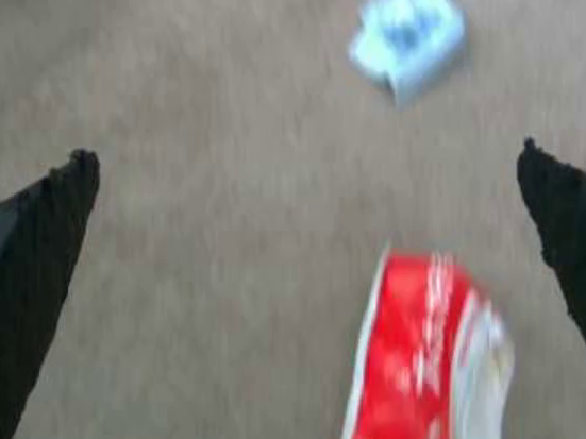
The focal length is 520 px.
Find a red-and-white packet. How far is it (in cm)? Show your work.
Pixel: (434, 364)
Edges: (354, 378), (508, 384)
Size in pixels = sqrt((508 - 354)^2 + (384 - 378)^2) = 154 px
Actual size: about 9.4 cm
Distance = focal length * actual size / size in pixels = 520 * 9.4 / 154 = 31.7 cm
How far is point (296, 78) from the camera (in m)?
0.499
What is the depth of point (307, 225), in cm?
41.4
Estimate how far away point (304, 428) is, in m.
0.338
